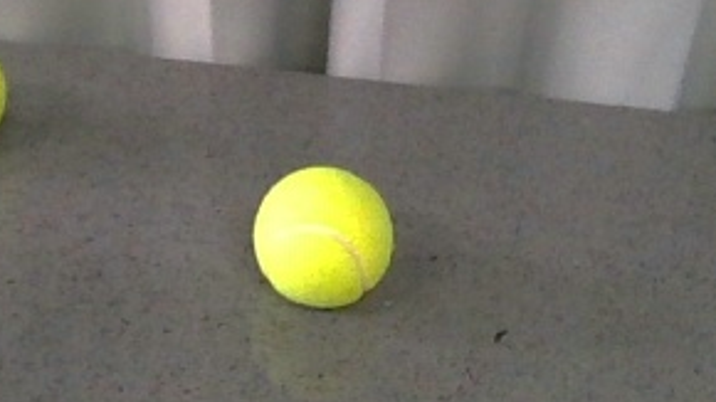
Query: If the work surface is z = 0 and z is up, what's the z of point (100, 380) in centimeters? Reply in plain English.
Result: Its height is 0.0 cm.
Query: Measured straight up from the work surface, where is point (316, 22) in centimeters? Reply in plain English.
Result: It's 2.8 cm up.
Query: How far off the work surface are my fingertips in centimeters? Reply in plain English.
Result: I'd estimate 27.7 cm.
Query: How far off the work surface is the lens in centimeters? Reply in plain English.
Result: The camera is at 34.6 cm.
